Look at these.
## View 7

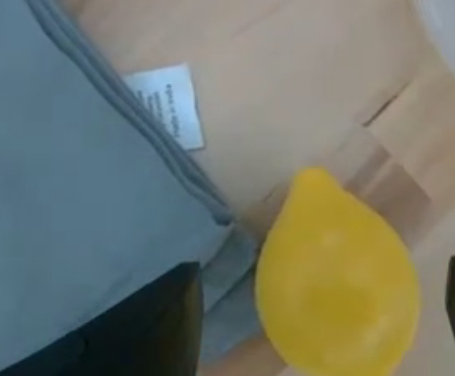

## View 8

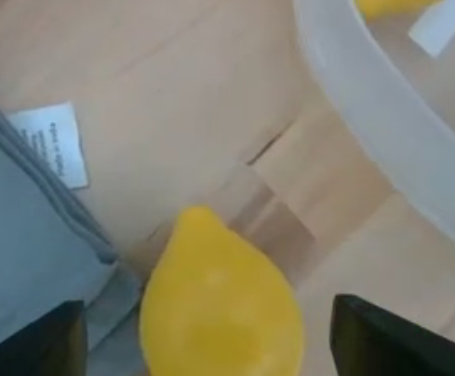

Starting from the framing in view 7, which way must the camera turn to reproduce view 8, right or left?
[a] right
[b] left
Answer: [a]
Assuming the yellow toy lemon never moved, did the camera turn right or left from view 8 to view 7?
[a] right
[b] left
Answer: [b]
